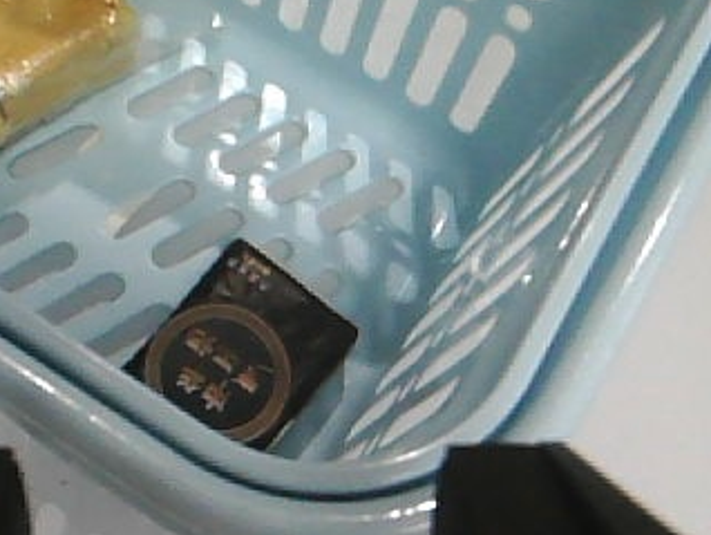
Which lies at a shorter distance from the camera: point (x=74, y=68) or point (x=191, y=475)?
Point (x=191, y=475)

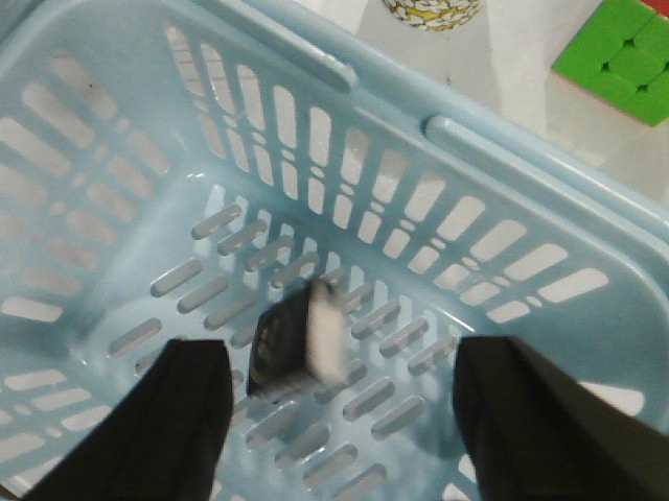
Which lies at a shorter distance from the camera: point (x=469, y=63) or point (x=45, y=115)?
Point (x=45, y=115)

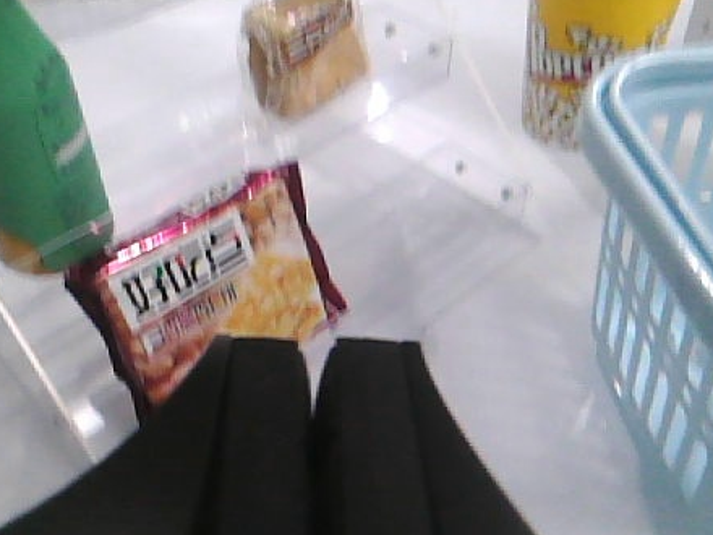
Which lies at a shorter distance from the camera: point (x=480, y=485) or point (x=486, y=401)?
Point (x=480, y=485)

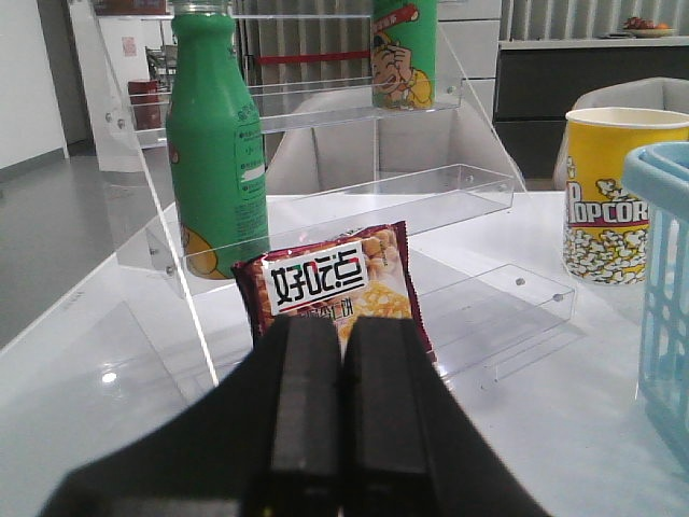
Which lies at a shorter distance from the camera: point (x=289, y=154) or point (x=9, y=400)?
Point (x=9, y=400)

